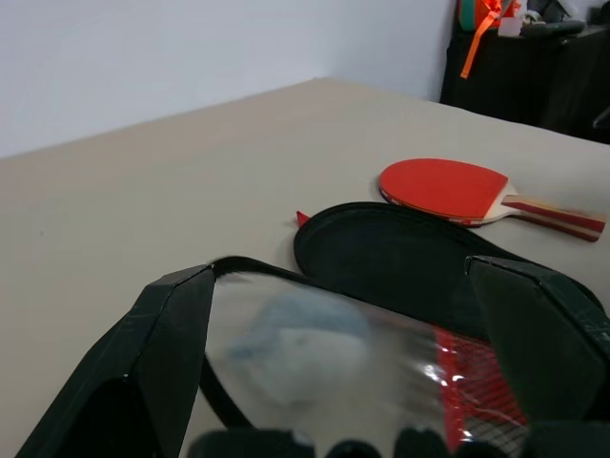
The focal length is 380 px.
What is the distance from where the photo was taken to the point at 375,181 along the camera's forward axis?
1.548 ft

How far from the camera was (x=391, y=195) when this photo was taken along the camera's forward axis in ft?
1.402

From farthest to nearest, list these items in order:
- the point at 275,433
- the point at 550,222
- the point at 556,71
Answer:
the point at 556,71
the point at 550,222
the point at 275,433

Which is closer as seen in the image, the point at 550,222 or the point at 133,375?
the point at 133,375

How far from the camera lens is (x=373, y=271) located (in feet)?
1.085

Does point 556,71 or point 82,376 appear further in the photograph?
point 556,71

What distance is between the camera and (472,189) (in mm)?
438

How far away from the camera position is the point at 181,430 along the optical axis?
0.244 feet

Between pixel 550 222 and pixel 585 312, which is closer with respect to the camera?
pixel 585 312

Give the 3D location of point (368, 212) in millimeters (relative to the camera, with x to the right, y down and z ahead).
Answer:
(69, -21, 405)

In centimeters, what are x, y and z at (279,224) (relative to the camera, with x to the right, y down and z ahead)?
(-2.5, -0.8, 39.0)

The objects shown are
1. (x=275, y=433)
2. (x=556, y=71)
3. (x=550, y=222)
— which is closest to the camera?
(x=275, y=433)

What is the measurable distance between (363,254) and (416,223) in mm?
77

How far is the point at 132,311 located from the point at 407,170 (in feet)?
1.468

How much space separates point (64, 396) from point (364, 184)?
433 millimetres

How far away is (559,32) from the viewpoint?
93.5 centimetres

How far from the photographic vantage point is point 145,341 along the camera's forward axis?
0.063m

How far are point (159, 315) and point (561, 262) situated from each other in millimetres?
388

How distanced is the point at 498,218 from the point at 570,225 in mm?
68

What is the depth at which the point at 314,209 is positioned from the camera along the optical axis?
41.6 cm

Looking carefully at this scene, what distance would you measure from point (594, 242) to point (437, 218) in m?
0.156

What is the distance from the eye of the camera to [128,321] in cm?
6.8

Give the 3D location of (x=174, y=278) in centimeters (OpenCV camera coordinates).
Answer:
(-3.0, 1.1, 8.7)
